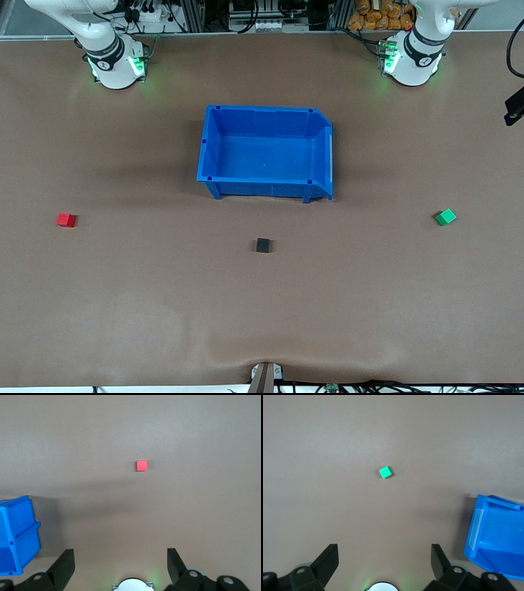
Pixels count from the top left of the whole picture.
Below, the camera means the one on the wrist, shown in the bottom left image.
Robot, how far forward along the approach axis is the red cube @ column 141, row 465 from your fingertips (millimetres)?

about 410 mm

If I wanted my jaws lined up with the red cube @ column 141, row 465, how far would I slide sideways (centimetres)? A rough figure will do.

5 cm right

